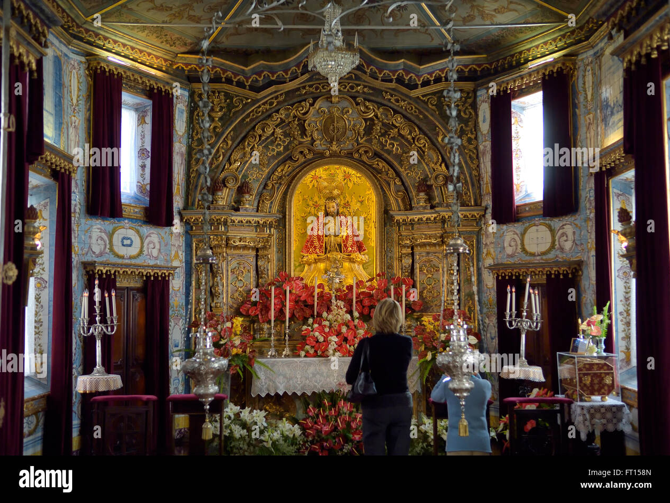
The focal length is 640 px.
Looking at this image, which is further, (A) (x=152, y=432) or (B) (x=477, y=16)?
(B) (x=477, y=16)

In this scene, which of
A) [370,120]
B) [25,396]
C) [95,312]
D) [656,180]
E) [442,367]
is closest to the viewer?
[442,367]

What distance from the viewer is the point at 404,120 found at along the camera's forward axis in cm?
1062

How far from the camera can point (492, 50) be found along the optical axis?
9.99m

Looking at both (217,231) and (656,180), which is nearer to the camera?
(656,180)

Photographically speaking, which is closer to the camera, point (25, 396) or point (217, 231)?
point (25, 396)

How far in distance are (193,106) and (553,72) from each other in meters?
5.63

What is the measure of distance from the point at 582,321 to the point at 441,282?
2.36 m

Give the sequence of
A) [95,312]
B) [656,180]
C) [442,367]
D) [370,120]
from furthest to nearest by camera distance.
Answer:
1. [370,120]
2. [95,312]
3. [656,180]
4. [442,367]

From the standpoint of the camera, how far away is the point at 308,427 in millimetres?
7797

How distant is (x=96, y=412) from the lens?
758 centimetres

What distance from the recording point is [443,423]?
27.0 ft

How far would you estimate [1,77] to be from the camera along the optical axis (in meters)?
5.13

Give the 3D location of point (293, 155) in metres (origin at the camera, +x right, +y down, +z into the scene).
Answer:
(-0.70, -1.62, 10.75)

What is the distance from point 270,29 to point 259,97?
114cm

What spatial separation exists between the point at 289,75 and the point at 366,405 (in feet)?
22.4

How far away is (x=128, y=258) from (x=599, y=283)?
6.48 metres

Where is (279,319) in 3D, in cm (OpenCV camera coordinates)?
(-87, 107, 1002)

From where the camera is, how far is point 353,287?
9.77 metres

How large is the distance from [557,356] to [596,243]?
4.94 feet

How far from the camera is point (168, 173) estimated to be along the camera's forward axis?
987 cm

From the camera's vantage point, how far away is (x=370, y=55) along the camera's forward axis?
1018cm

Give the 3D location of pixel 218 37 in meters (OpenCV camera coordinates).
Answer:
(-1.82, -3.33, 9.93)
